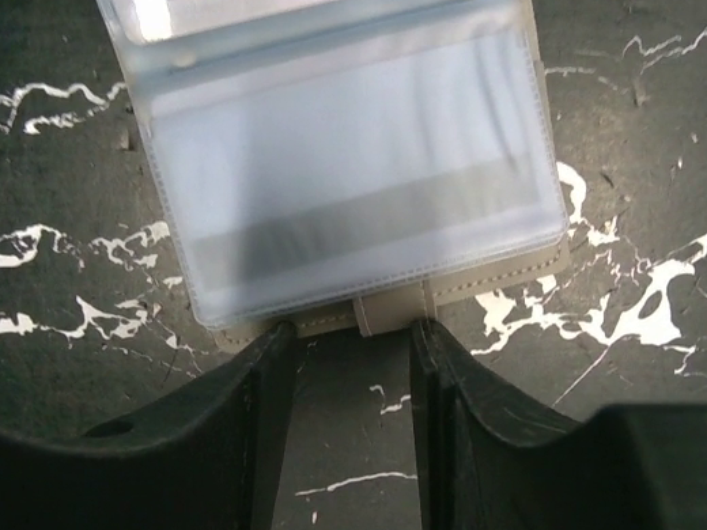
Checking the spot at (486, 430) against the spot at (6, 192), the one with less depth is the spot at (486, 430).
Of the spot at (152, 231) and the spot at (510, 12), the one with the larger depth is the spot at (152, 231).
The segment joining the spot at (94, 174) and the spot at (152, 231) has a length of twenty-one millimetres.
